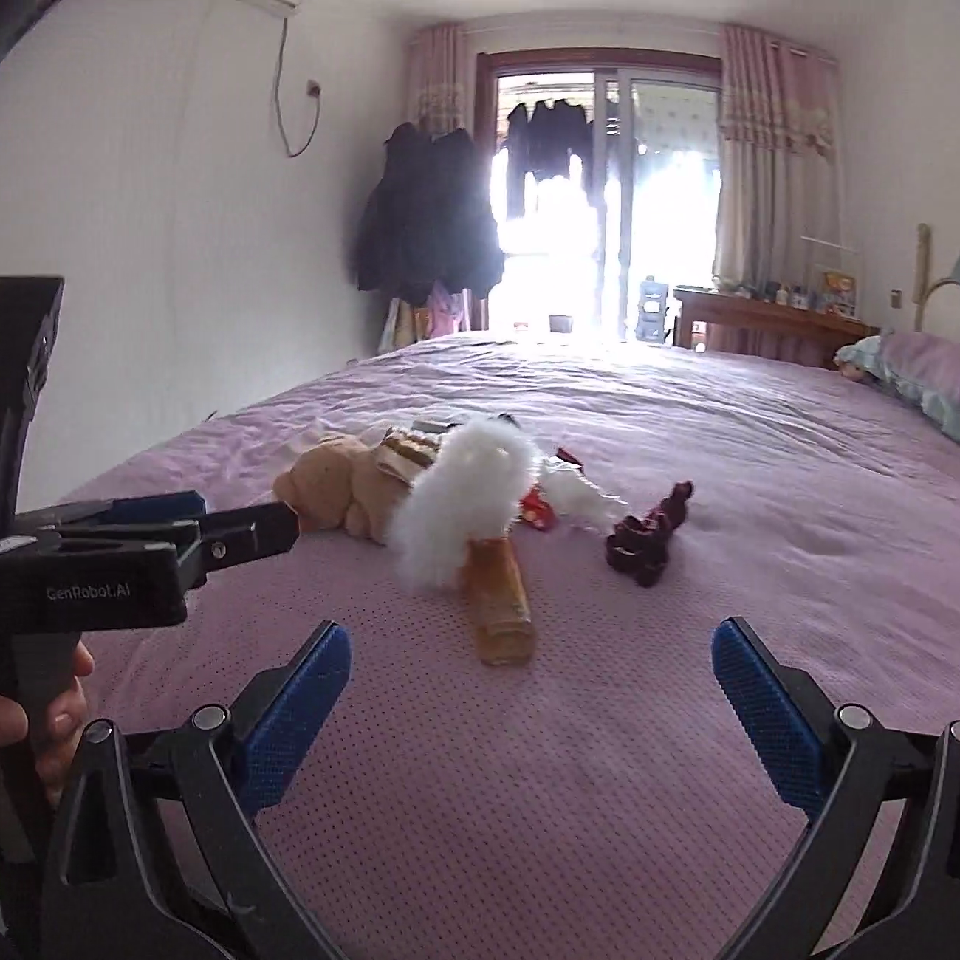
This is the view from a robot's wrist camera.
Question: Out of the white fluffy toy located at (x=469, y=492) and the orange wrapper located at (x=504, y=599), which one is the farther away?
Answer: the white fluffy toy

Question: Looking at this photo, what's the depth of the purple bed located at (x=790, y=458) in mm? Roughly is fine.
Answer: It's 523 mm away.

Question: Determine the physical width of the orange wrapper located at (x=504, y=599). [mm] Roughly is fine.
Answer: Probably around 32 mm.

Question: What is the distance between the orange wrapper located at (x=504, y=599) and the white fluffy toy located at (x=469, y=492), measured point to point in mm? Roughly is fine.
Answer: Around 71 mm, point to point.

